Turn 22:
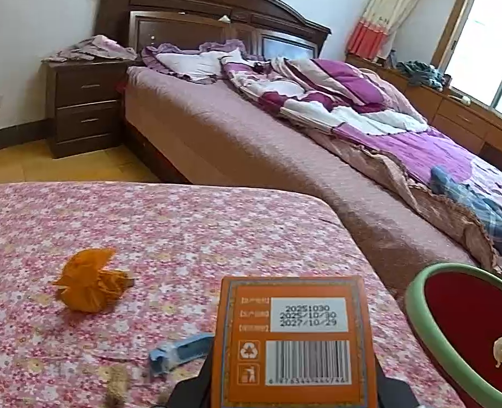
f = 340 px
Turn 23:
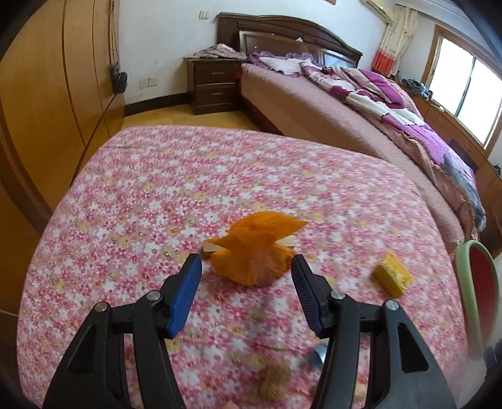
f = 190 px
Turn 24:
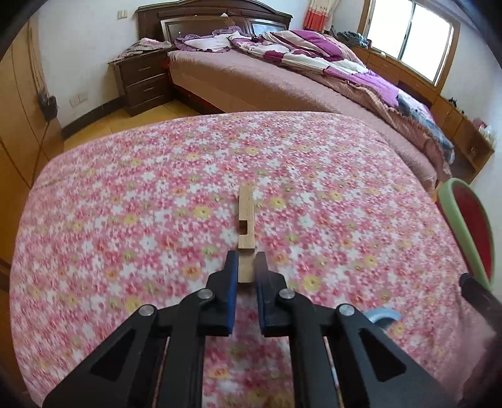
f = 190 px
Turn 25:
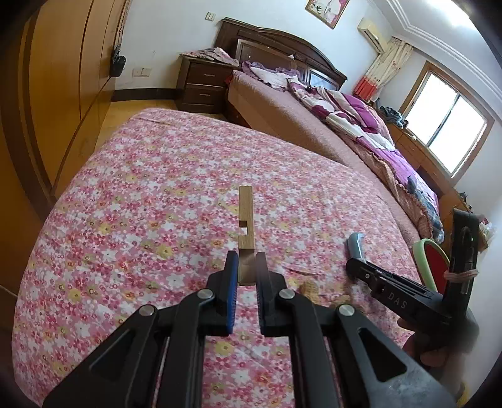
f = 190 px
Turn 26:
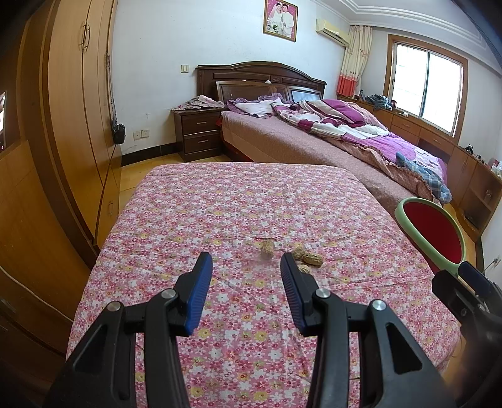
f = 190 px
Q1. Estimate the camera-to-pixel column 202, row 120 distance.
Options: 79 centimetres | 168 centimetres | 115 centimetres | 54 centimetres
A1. 168 centimetres

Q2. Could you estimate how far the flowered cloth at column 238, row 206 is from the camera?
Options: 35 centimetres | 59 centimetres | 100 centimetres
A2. 35 centimetres

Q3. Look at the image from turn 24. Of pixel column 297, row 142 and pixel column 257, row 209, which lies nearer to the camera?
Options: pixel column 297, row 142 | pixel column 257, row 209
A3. pixel column 257, row 209

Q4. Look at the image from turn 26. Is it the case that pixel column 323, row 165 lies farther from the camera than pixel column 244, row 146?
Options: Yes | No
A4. No

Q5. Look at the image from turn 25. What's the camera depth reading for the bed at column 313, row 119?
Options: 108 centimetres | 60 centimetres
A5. 108 centimetres

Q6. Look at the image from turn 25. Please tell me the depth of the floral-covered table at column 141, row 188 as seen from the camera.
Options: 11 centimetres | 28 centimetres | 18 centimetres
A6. 18 centimetres

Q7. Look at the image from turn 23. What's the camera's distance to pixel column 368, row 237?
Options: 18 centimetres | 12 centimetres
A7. 18 centimetres

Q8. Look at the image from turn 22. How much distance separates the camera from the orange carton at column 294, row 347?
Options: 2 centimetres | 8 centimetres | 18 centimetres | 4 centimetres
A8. 8 centimetres

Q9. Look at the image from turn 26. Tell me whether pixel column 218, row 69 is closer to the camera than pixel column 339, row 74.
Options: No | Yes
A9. Yes

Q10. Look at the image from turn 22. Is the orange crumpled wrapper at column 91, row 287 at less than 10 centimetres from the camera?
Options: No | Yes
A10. No

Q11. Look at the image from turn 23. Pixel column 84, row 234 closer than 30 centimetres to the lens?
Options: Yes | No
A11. Yes

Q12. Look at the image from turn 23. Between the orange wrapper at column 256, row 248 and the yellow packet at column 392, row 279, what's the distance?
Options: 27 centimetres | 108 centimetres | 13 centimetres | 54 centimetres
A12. 13 centimetres

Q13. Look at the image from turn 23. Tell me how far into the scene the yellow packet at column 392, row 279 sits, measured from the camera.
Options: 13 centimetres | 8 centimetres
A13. 13 centimetres

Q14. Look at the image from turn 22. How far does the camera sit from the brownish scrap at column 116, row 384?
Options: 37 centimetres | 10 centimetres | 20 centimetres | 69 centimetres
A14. 20 centimetres

